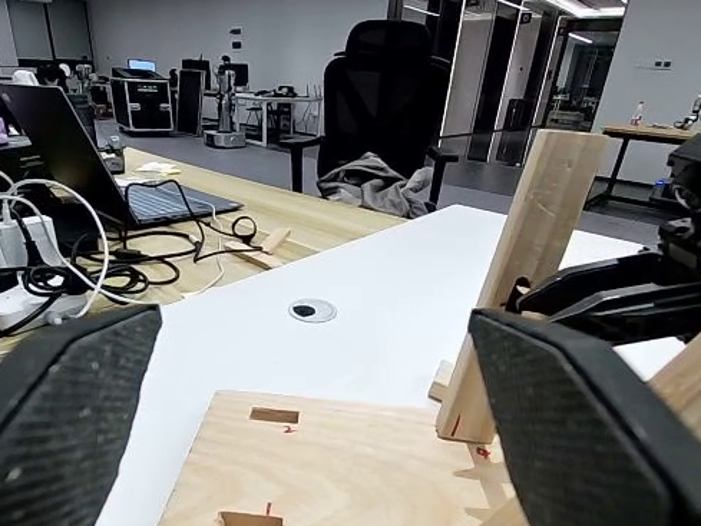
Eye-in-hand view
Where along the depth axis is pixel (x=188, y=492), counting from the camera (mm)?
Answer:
Approximately 235 millimeters.
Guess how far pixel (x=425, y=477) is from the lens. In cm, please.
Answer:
Looks like 26.7 centimeters.
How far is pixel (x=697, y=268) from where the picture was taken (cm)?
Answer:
The camera is 23.4 centimeters from pixel (x=697, y=268).
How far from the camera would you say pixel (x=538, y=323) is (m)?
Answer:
It's 0.084 meters away.
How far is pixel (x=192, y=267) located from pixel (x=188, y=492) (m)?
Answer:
Roughly 0.429 meters.
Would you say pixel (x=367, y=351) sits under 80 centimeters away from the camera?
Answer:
Yes.
